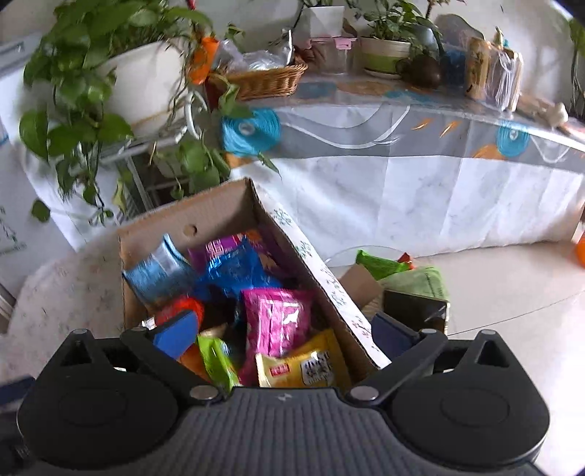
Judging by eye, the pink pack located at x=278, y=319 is 22.8 cm from the camera.
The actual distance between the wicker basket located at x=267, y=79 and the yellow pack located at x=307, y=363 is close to 46.5 cm.
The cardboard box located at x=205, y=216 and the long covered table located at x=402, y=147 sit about 38.2 cm from each other.
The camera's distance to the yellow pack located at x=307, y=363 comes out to 20.9 cm.
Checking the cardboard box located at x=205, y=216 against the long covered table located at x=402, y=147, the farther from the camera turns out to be the long covered table.
